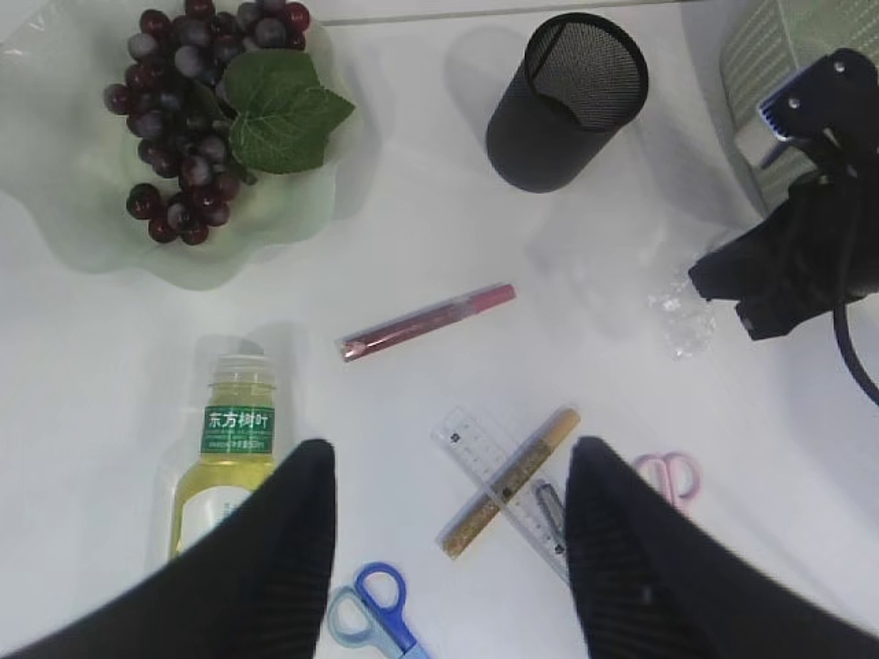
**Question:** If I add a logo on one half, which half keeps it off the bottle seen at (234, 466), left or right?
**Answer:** right

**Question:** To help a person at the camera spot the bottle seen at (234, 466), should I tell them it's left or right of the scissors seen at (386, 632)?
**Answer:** left

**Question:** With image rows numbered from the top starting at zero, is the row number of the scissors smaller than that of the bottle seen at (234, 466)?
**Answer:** no

